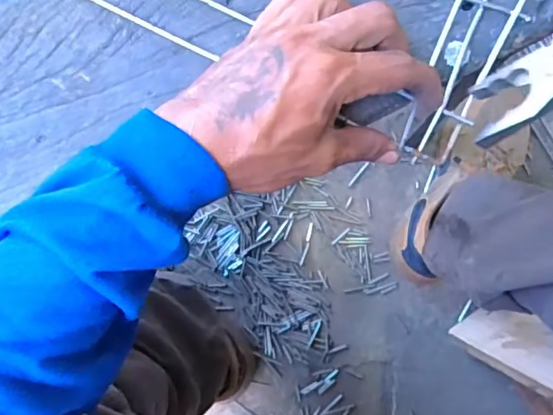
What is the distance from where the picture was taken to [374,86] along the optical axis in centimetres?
25.9

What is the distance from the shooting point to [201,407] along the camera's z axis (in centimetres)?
55.7

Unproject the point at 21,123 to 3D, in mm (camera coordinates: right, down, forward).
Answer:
(-154, -52, 308)

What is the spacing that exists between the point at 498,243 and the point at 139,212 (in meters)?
0.40

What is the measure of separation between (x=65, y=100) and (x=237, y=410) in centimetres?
54.6

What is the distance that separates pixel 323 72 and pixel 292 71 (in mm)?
15

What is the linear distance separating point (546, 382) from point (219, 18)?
18.77 inches

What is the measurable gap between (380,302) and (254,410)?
0.736 ft

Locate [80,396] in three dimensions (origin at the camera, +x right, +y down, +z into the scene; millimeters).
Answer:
(-89, 84, 244)

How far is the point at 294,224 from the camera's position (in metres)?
0.71

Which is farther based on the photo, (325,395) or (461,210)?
(325,395)

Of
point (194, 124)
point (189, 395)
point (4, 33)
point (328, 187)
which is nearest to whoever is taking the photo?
point (194, 124)

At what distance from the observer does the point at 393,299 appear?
72.8 cm

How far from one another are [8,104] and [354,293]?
52.9 cm

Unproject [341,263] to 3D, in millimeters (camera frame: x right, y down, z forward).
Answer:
(89, 74, 723)

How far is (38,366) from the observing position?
213mm

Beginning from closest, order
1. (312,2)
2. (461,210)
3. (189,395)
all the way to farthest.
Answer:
1. (312,2)
2. (189,395)
3. (461,210)

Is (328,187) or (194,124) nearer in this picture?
(194,124)

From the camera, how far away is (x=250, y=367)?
0.70m

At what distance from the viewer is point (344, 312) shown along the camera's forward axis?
0.73 meters

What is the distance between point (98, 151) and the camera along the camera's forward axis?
24.7 cm

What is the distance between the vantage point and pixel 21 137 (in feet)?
1.01

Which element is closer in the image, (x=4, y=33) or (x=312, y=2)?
(x=312, y=2)
